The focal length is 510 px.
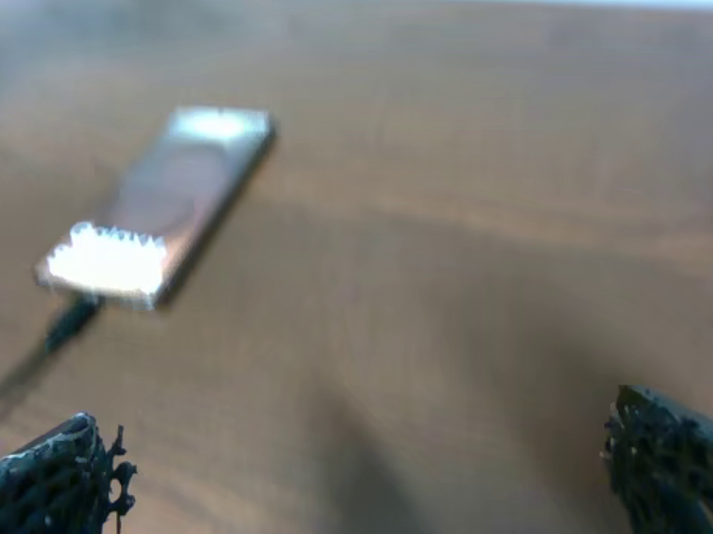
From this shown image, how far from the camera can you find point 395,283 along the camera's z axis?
25.1 cm

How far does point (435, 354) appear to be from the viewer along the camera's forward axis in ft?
0.729

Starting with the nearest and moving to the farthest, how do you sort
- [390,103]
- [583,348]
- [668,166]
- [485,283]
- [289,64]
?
[583,348], [485,283], [668,166], [390,103], [289,64]

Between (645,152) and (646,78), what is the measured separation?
0.098m

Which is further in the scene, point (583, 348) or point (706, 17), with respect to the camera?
point (706, 17)

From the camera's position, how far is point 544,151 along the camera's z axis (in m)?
0.318

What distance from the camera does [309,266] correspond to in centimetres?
26.1

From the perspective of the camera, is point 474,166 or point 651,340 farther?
point 474,166

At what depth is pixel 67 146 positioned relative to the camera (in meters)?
0.344

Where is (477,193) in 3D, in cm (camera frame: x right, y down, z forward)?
(7.0, -4.3, 29.4)

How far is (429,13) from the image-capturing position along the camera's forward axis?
0.469 metres

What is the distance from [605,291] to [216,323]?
18.5cm

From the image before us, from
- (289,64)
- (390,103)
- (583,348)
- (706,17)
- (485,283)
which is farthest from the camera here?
(706,17)

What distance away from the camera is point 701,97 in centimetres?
35.3

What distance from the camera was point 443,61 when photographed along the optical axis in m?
0.404

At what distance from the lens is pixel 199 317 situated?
241 mm

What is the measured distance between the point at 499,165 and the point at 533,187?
2.7 centimetres

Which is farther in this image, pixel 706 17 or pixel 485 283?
pixel 706 17

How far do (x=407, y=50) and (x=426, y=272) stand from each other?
0.247 meters

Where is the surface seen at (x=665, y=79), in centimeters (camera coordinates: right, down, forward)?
(22.5, -13.6, 37.1)

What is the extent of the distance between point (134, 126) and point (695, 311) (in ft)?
1.180

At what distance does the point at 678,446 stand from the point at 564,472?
0.410 ft

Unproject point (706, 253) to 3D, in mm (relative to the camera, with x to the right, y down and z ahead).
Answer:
(175, -7, 256)
